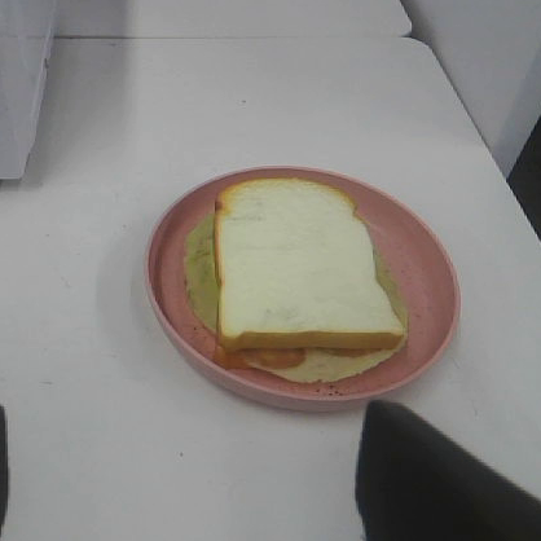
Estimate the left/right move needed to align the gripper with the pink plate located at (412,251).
6.7 in right, approximately.

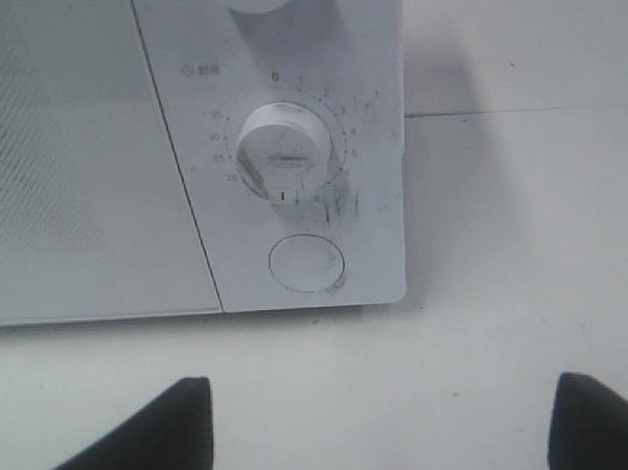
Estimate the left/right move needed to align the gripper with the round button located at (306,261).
1.3 in left, approximately.

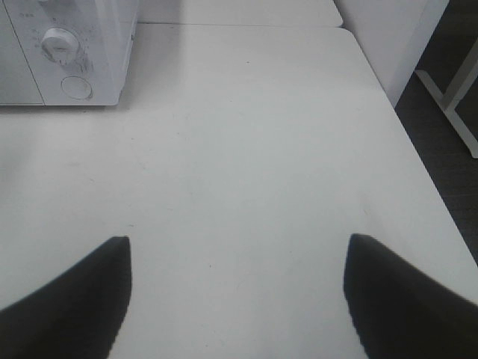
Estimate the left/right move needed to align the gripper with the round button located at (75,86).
7.7 in left, approximately.

